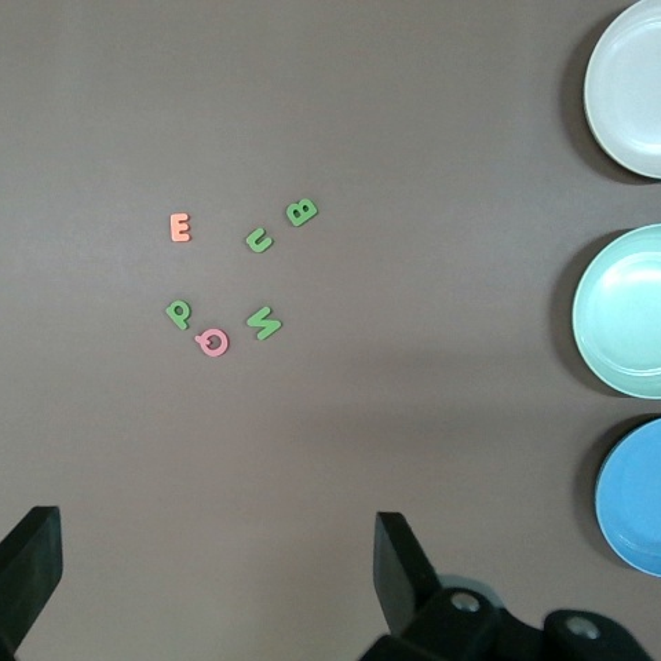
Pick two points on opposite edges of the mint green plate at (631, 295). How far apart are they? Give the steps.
Physical size: about 18.5 cm
Edge pixels: (630, 232), (630, 394)
Apparent size = 394 - 232 = 162 px
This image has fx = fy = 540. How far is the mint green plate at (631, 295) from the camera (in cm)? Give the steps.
Depth = focal length * physical size / apparent size = 540 * 18.5 / 162 = 61.7 cm
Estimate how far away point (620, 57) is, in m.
0.591
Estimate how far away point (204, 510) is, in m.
0.657
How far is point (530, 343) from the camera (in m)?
0.627
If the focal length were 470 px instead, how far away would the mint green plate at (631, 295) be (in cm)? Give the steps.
Depth = focal length * physical size / apparent size = 470 * 18.5 / 162 = 53.7 cm
